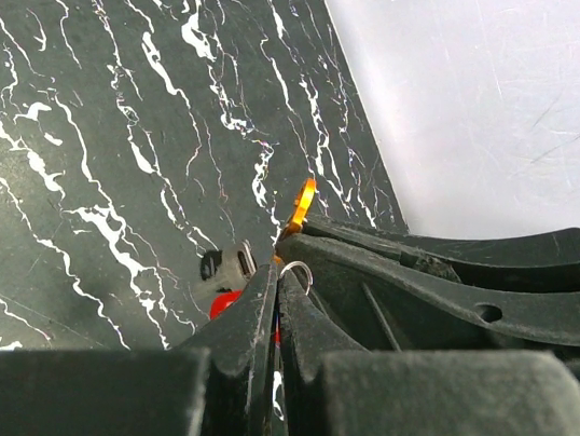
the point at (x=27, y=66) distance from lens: 26.6cm.
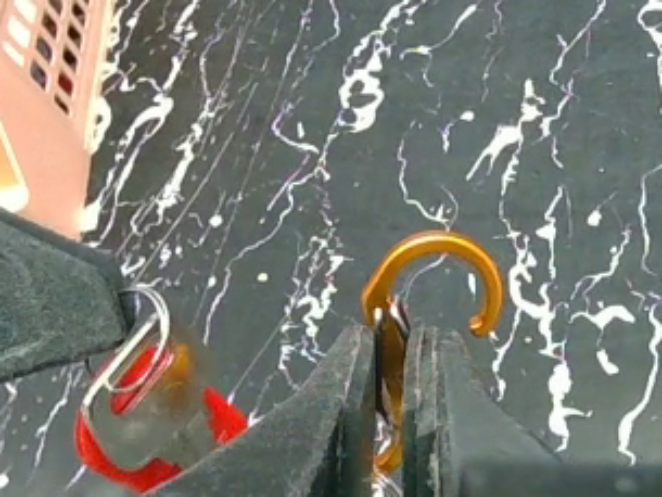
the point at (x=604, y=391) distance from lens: 31.3cm.
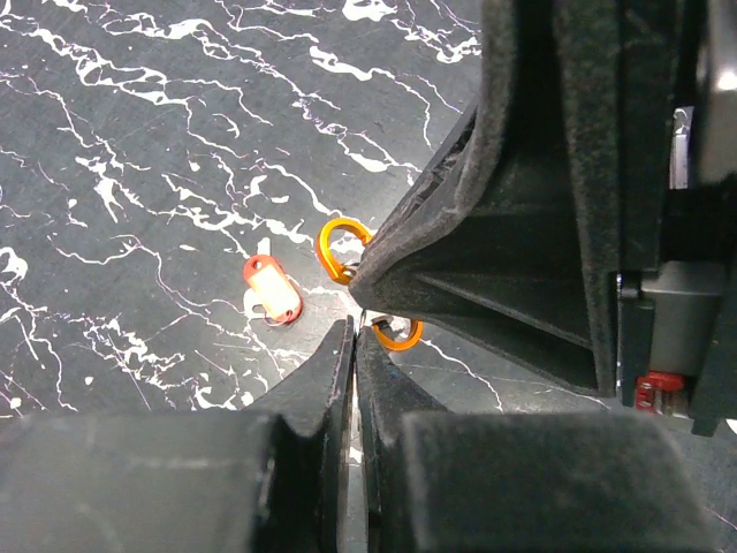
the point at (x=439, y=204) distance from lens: 8.9cm.
